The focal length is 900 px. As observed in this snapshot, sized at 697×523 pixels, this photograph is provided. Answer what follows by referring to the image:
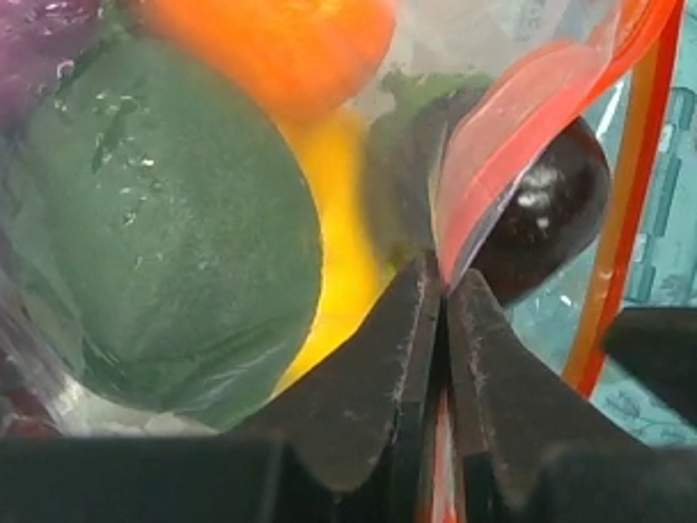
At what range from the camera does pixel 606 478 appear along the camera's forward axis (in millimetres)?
32

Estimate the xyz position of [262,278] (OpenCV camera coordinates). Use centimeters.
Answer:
(-1.7, 0.3, 19.1)

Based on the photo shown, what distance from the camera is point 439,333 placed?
4.57 inches

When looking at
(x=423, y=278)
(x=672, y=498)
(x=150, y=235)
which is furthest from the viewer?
(x=150, y=235)

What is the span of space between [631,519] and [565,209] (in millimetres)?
210

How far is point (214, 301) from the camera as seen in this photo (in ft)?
0.61

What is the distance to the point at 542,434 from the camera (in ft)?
0.26

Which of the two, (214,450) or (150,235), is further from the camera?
(150,235)

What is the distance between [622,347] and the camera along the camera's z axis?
0.592ft

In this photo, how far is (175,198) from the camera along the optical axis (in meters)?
0.18

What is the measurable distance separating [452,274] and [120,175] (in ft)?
0.27

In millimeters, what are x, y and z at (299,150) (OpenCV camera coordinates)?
(-11, -25, 201)

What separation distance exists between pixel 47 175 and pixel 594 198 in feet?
0.45

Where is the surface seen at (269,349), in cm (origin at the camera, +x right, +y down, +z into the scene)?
(-1.6, 1.8, 19.4)

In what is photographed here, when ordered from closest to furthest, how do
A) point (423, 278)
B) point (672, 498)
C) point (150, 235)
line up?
1. point (672, 498)
2. point (423, 278)
3. point (150, 235)

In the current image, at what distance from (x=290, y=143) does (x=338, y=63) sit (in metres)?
0.03

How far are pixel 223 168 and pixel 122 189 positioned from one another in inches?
0.79

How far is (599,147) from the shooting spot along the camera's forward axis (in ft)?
0.81

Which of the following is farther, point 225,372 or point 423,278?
point 225,372

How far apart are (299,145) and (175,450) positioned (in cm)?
17.0

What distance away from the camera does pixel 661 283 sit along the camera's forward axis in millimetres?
428

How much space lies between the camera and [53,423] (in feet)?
0.73
